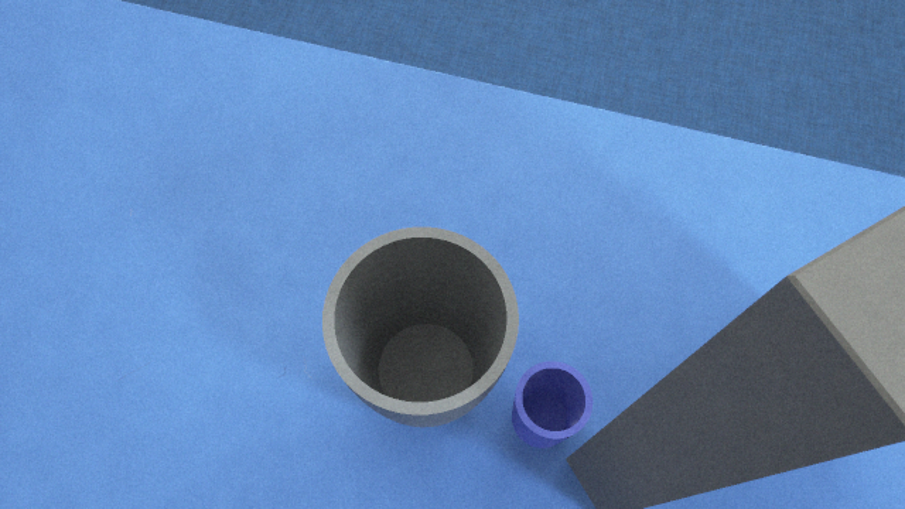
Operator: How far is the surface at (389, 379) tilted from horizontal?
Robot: 1°
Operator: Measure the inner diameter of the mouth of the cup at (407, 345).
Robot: 65mm
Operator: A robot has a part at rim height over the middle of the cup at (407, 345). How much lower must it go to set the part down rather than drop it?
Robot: 84mm
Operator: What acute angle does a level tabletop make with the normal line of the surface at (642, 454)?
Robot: 0°
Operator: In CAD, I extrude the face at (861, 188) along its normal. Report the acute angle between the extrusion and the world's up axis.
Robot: 0°
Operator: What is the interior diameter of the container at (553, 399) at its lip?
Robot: 27mm
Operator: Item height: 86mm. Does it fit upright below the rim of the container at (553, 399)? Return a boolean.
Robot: false
